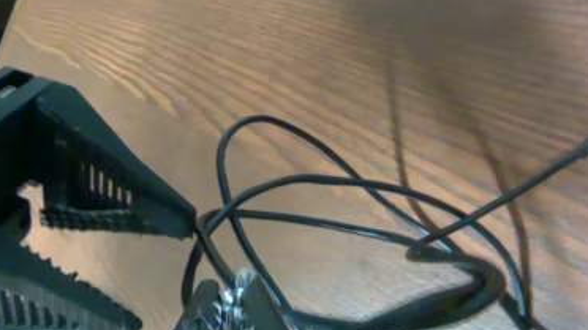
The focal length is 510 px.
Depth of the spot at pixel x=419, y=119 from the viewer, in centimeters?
36.7 cm.

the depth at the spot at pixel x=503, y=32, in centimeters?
34.9 cm.

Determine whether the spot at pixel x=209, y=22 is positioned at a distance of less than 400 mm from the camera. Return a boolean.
False

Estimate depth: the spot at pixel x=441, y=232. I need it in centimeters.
34.1 cm.

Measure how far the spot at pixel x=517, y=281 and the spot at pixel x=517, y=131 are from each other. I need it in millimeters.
88 mm.

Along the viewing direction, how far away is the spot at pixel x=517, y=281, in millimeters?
312 mm.

